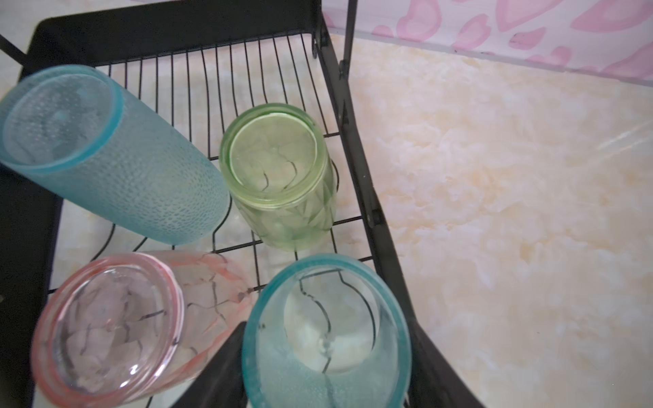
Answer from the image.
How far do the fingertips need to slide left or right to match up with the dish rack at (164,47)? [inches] 7.5 in to the left
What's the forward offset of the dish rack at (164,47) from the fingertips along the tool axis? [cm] 25.1 cm
